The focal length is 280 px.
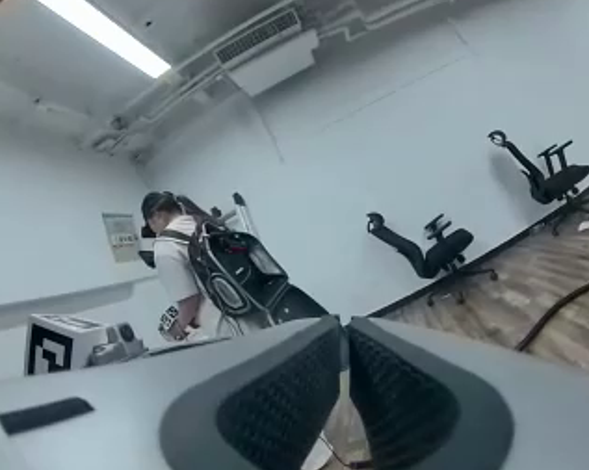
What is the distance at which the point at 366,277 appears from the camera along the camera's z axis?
3.12 metres

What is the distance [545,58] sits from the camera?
7.388 feet

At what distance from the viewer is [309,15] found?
257.8 cm

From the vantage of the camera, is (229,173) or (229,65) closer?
(229,65)

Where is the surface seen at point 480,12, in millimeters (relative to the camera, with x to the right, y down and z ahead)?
(2386, -2895, 2468)

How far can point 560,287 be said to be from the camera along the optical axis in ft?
4.57

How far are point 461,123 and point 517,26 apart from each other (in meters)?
1.74

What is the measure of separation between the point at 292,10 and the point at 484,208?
293.5cm

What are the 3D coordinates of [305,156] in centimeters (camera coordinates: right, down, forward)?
(12.1, -92.8, 326.7)

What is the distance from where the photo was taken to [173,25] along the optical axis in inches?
94.03

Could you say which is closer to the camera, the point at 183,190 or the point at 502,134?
the point at 502,134

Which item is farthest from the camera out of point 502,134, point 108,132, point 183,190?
point 183,190

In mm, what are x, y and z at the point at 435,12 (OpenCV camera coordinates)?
(1781, -2889, 2657)

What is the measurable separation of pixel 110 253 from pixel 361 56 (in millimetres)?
3747

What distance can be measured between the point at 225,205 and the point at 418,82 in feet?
9.39

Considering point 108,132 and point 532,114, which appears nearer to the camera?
point 532,114

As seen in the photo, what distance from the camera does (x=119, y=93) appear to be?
2.83 metres

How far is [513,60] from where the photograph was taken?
240.4cm

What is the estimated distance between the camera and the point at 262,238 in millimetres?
3478

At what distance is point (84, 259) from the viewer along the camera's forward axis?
8.521 feet

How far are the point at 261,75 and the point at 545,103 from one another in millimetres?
3480

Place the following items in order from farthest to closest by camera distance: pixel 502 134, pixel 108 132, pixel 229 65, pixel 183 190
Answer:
1. pixel 183 190
2. pixel 108 132
3. pixel 229 65
4. pixel 502 134

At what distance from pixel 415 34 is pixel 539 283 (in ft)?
10.43
